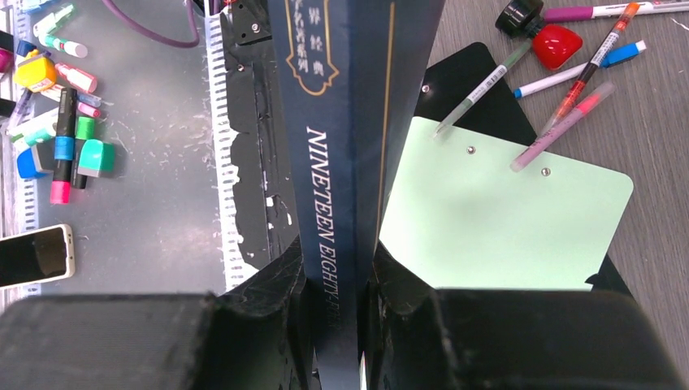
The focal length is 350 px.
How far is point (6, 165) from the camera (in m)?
0.570
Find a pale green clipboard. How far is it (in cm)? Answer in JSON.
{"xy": [491, 227], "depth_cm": 35.2}
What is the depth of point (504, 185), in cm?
34.8
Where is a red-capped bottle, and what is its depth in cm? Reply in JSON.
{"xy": [520, 20], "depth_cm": 32.9}
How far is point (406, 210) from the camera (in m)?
0.378
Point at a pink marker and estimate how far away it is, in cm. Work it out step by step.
Location: (604, 91)
Endpoints: (512, 169), (612, 84)
Size in pixels = √((612 - 512)² + (169 - 84)²) = 131 px
True size ≈ 12.0 cm
Distance = focal length · true size / size in pixels = 350 · 12.0 / 131 = 32.1 cm
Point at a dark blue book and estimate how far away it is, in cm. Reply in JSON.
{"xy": [353, 44], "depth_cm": 5.0}
